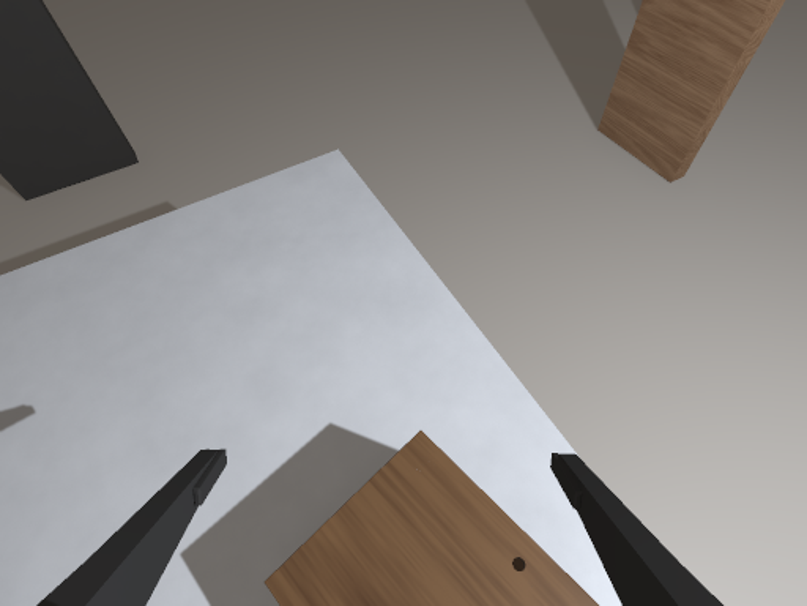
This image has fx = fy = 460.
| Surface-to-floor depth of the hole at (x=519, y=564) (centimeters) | 0.7 cm |
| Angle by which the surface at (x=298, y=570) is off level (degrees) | 0 deg |
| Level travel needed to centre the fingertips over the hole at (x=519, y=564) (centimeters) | 6.9 cm |
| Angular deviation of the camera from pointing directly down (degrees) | 35 deg |
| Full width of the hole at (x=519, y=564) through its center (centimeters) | 0.8 cm |
